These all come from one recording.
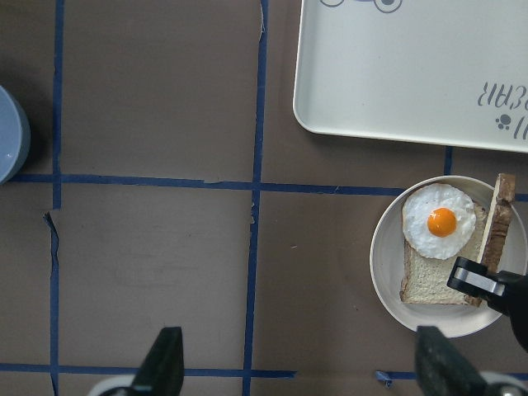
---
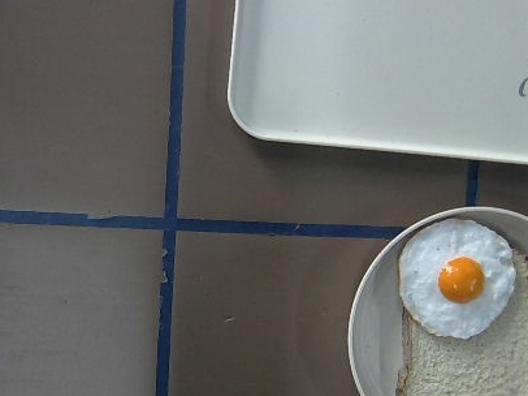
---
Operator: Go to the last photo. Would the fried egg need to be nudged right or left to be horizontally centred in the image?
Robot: left
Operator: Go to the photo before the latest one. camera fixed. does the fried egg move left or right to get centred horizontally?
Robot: left
